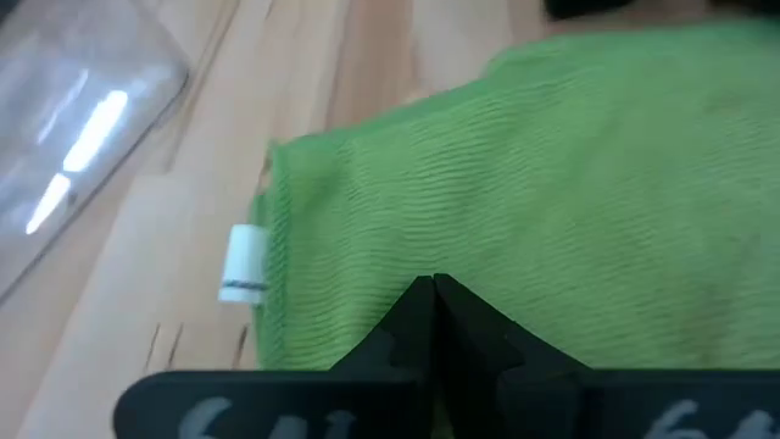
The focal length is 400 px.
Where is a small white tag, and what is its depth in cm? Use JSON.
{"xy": [241, 288], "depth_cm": 12.5}
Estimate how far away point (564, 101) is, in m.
0.13
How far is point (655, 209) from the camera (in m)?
0.11
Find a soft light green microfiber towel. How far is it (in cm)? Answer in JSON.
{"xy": [569, 183], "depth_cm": 11.8}
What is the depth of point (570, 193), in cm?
11.7
